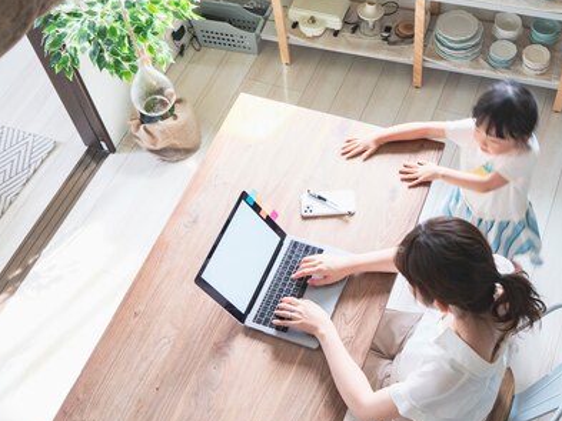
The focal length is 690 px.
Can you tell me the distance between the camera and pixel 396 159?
2041mm

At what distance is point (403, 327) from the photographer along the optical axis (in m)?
2.02

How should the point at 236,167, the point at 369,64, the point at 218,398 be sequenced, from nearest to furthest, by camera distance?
the point at 218,398 → the point at 236,167 → the point at 369,64

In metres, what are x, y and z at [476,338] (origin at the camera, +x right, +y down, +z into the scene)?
(0.44, 0.29, 1.52)

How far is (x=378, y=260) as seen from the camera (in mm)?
1776

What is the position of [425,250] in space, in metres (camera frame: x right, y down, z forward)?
(0.31, 0.09, 1.48)

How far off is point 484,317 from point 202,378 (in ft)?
2.26

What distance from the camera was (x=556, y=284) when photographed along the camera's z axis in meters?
2.57

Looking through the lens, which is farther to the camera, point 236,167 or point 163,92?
point 163,92

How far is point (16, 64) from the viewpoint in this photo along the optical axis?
3.60 m

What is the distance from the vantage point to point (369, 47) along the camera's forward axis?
3.19 metres

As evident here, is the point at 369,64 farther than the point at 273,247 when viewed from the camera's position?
Yes

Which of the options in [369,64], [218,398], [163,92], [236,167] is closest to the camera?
[218,398]

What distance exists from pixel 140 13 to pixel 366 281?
118 centimetres

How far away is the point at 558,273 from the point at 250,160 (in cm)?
132

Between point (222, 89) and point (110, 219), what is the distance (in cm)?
86

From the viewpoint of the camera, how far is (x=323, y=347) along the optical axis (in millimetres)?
1671

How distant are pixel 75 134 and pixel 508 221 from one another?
206 cm

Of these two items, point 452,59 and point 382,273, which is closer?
point 382,273

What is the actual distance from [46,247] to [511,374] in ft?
6.44

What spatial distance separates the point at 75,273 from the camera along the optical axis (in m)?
2.86

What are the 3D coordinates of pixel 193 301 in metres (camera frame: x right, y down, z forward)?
(-0.23, 0.24, 1.82)

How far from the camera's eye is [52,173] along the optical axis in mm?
3177
